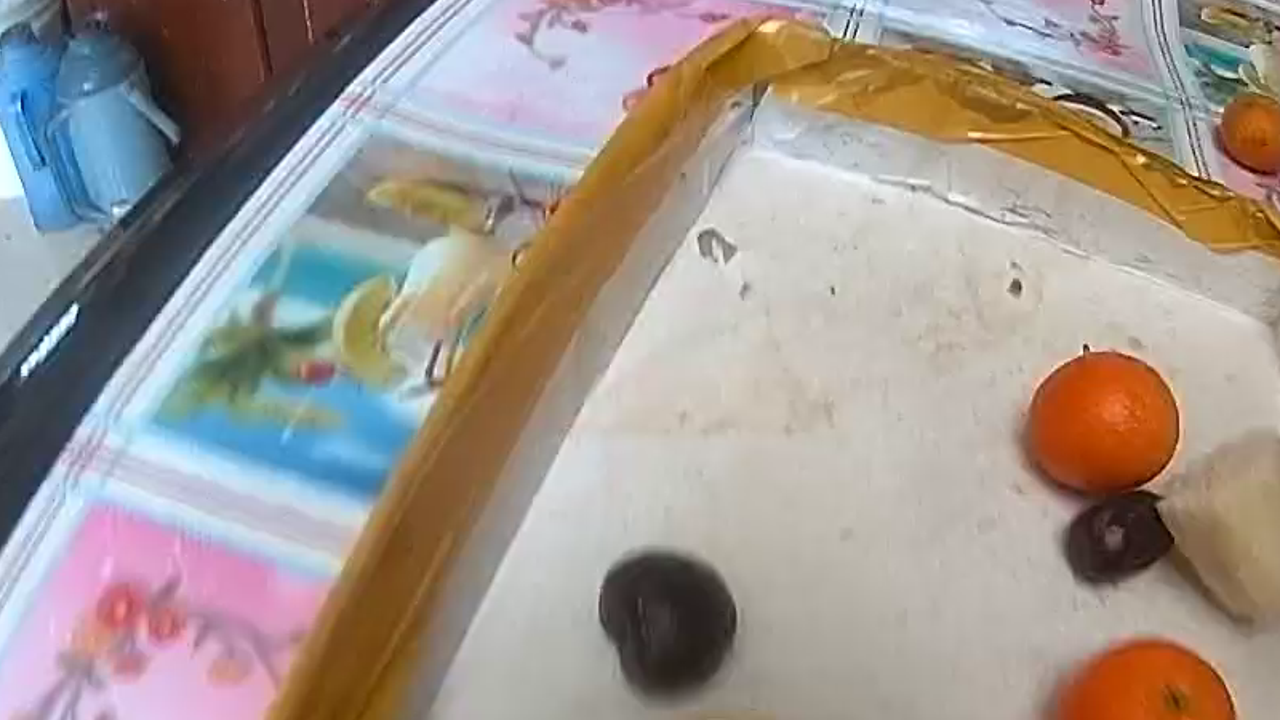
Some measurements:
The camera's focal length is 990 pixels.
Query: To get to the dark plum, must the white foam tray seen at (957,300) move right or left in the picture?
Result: left
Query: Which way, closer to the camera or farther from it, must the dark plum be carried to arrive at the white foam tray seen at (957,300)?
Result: farther
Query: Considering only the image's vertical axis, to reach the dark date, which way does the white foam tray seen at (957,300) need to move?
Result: down
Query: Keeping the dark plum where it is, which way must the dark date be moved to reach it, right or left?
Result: left
